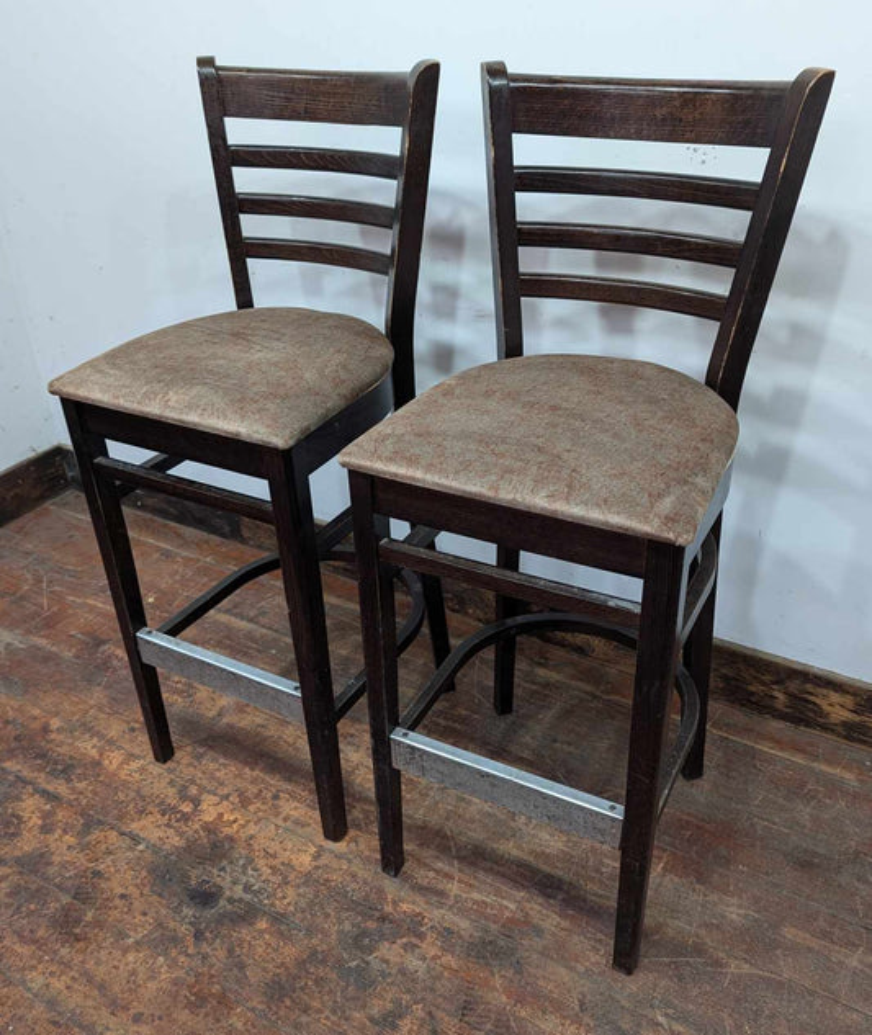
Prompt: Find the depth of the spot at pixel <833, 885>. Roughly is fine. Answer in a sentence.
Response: The estimated depth of the spot at pixel <833, 885> from the camera is 7 feet.

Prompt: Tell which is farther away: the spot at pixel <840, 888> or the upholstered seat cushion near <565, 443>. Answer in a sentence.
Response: Of the spot at pixel <840, 888> and the upholstered seat cushion near <565, 443>, the more distant from the viewpoint is the spot at pixel <840, 888>.

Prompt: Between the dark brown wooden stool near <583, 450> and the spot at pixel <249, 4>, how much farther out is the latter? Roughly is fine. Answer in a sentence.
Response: The range offset of the spot at pixel <249, 4> beyond the dark brown wooden stool near <583, 450> is 2 feet.

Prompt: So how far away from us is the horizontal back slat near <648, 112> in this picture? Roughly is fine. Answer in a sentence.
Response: Relative to the camera, the horizontal back slat near <648, 112> sits at a depth of 6 feet.

